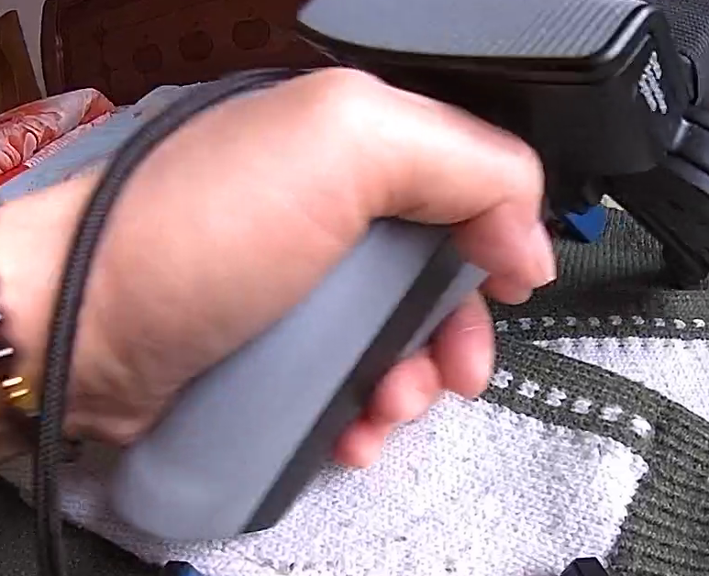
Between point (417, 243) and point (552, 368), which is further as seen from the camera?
point (552, 368)

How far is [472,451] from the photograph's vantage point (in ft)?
0.47

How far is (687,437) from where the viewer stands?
0.446ft

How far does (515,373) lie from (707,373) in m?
0.07

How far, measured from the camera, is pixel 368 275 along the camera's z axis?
9.6cm

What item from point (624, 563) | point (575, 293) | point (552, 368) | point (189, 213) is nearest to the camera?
point (189, 213)

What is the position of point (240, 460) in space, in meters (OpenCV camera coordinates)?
(-0.020, 0.030, 0.095)

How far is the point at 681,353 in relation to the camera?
17.5 cm

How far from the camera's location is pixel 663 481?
0.411 ft

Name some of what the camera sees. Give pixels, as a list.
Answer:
- cable (51, 448)

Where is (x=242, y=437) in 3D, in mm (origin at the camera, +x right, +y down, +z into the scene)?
(-20, 25, 94)

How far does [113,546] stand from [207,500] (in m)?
0.09

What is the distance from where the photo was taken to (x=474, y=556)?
0.388 feet

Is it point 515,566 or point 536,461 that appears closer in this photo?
point 515,566

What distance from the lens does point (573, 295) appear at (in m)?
0.20

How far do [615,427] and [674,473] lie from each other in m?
0.02

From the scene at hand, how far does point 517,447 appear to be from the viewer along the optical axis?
143mm

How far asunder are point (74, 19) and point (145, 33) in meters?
0.36
